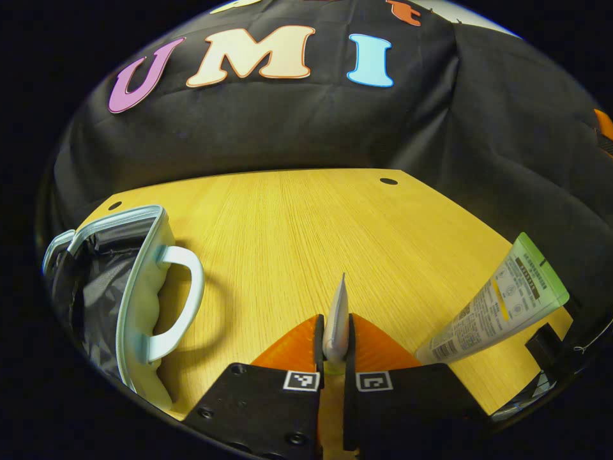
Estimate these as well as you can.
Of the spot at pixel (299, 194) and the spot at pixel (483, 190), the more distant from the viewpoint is the spot at pixel (483, 190).
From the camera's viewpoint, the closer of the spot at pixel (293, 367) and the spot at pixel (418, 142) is the spot at pixel (293, 367).
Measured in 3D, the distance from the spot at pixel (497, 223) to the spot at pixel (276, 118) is 36.1 inches.
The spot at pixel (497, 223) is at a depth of 21.9 inches.
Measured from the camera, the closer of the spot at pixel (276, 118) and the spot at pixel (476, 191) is the spot at pixel (276, 118).
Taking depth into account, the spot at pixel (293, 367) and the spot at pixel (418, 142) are 30.3 inches apart.
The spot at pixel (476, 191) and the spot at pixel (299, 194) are 27.5 inches apart.
